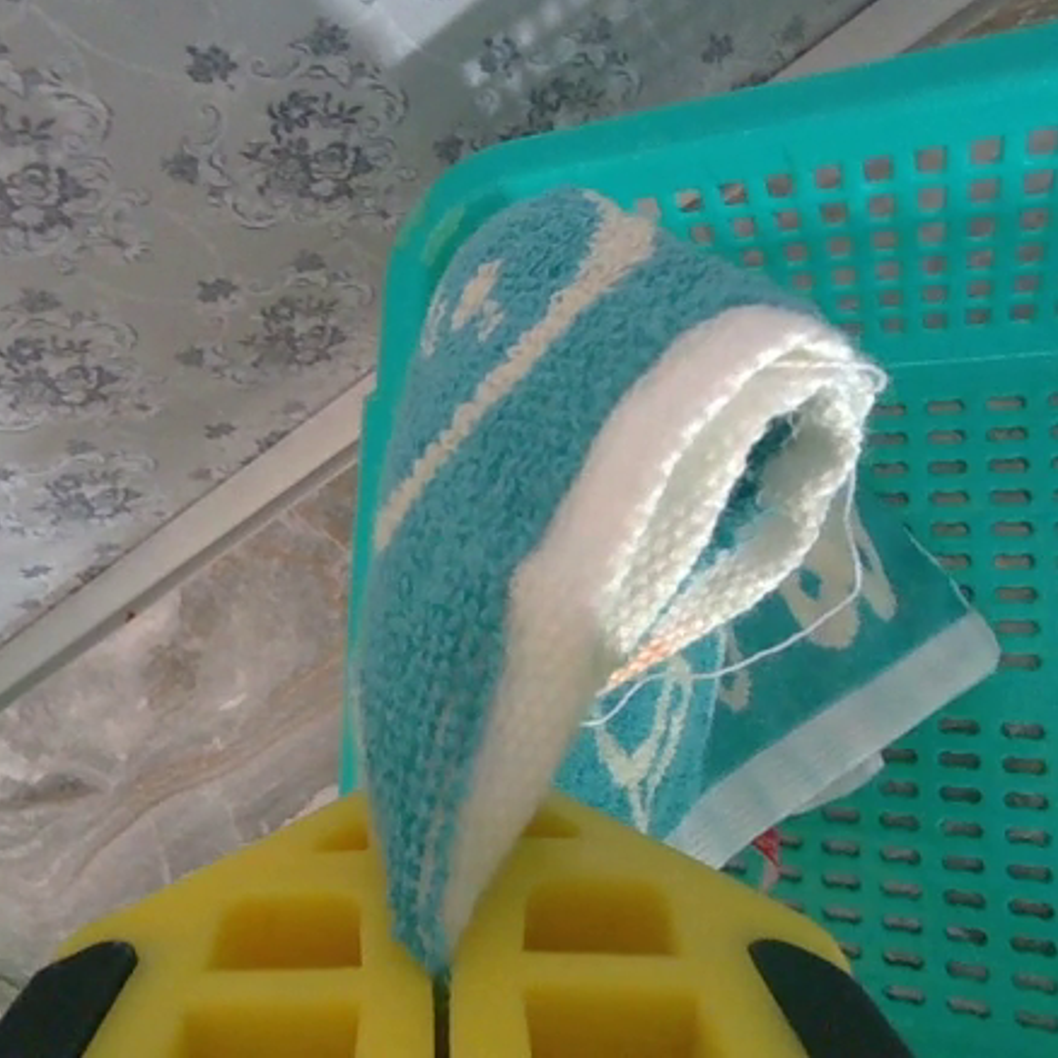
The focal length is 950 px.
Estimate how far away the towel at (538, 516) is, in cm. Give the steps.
Physical size ≈ 4.7 cm
Endpoints: (360, 732), (743, 270)
Size in pixels = √((743 - 360)² + (732 - 270)²) = 600 px
Distance = focal length × physical size / size in pixels = 950 × 4.7 / 600 = 7.4 cm
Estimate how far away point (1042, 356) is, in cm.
26.1
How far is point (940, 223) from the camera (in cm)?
22.4
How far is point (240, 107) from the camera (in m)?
0.253
